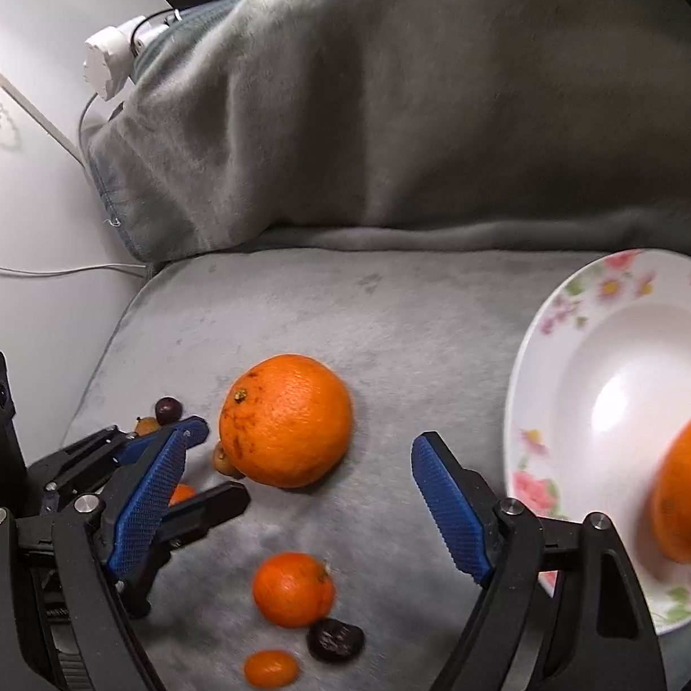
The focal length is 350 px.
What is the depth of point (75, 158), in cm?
33.6
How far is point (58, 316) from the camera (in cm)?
36.3
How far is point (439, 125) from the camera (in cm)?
14.5
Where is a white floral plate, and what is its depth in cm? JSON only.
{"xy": [582, 402], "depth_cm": 11.7}
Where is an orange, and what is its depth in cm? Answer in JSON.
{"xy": [285, 422], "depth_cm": 15.4}
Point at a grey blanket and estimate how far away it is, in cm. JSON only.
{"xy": [420, 117], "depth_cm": 14.8}
